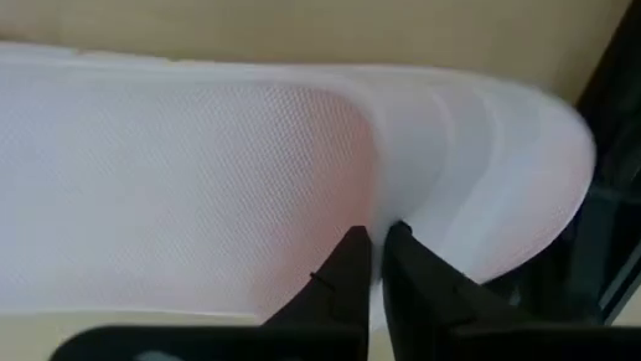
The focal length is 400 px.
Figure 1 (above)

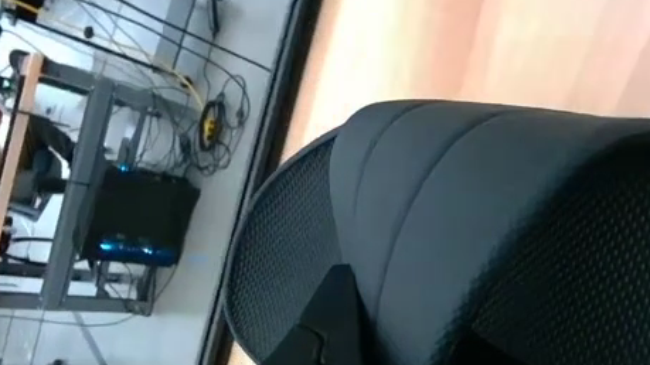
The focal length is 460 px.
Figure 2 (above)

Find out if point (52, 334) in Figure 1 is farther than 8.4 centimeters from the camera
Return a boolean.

true

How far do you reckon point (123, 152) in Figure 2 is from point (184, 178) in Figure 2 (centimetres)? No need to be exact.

42 centimeters

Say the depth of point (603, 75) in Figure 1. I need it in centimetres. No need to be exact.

18 centimeters

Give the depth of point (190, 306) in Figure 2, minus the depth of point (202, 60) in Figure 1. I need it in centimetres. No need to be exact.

205 centimeters

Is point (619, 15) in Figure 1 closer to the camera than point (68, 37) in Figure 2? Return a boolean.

true

